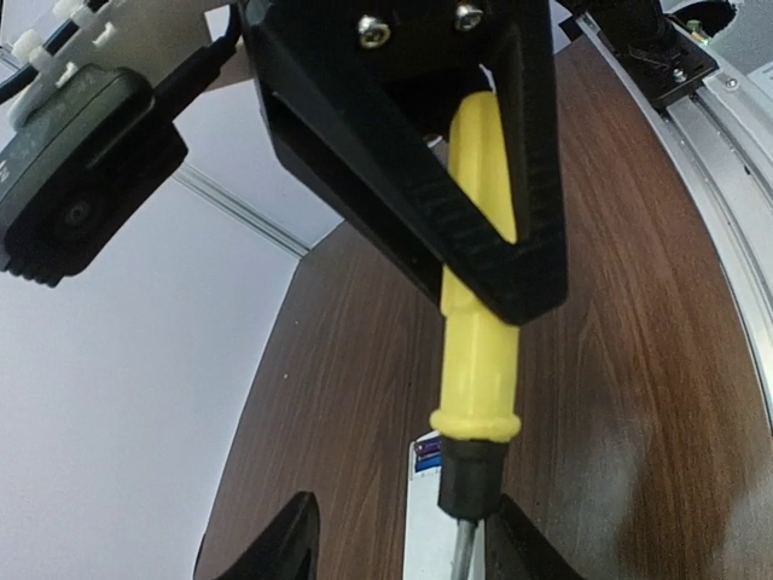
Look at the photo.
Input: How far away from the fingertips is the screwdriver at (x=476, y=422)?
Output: Roughly 38 mm
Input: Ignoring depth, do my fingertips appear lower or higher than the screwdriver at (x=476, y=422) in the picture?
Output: Lower
